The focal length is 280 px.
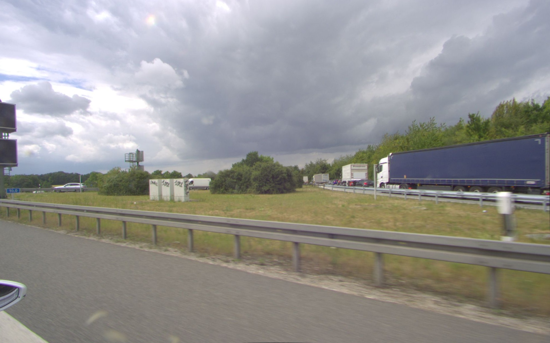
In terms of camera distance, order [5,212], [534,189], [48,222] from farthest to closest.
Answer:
[534,189] → [5,212] → [48,222]

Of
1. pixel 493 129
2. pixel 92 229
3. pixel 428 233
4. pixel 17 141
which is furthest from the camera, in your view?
pixel 493 129

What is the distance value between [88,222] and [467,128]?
38.5 m

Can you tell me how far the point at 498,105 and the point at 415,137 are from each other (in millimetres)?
11555

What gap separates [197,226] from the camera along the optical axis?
5925mm

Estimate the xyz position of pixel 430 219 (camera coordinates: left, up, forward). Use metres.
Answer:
(-5.92, -1.57, 10.73)

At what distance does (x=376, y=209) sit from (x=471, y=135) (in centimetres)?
2361

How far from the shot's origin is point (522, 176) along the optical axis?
16946 mm

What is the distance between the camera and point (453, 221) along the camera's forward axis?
10102mm

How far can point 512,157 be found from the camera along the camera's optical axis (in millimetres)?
17476

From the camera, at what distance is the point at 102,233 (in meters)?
8.43

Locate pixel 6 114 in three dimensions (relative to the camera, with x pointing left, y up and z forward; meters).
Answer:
(17.54, 3.92, 18.37)

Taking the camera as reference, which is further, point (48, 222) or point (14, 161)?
point (14, 161)

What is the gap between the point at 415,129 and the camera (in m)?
42.7

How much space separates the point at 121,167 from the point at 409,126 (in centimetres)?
4328

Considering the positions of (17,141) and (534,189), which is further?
(17,141)

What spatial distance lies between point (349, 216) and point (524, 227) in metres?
5.73

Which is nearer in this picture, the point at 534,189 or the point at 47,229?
the point at 47,229

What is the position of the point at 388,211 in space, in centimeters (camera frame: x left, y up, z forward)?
(-526, -159, 1312)

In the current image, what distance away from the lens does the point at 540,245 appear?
6.72 m

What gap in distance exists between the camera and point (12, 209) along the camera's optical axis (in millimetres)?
14448

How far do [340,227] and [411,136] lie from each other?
4052cm

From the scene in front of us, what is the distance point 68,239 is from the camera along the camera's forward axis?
23.8ft
